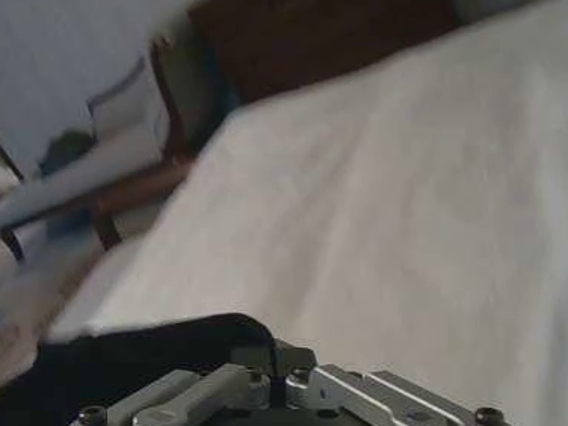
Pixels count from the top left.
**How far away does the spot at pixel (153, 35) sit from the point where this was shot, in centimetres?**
284.9 centimetres.

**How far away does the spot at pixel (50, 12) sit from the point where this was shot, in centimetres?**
362.5 centimetres.

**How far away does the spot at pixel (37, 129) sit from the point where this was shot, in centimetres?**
411.9 centimetres.

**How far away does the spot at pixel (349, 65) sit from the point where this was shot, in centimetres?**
292.3 centimetres.

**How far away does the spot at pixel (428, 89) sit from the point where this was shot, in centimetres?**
112.5 centimetres.

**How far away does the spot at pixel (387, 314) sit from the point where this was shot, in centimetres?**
63.8 centimetres.

